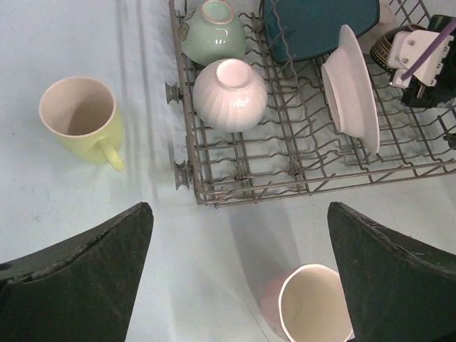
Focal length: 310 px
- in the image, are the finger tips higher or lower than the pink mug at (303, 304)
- The finger tips are higher in the image.
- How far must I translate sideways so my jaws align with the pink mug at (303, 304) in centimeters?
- 8 centimeters right or so.
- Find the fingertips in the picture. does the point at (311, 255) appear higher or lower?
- The point at (311, 255) is lower in the picture.
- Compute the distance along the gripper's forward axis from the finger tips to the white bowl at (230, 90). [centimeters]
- About 28 centimeters along the axis.
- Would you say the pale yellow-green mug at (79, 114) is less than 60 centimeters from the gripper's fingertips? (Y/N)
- Y
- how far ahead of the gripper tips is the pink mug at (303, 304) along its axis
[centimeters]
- 3 centimeters more.
